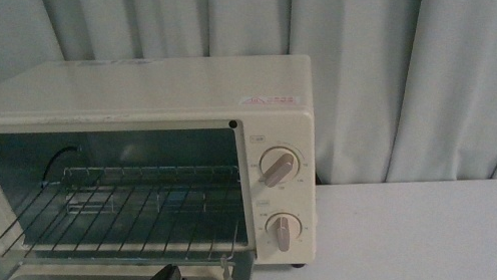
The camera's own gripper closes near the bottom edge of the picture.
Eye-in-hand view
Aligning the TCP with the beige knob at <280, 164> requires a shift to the left.
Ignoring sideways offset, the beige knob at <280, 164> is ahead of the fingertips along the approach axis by 9.4 inches.
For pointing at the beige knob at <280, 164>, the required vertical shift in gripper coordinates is down.
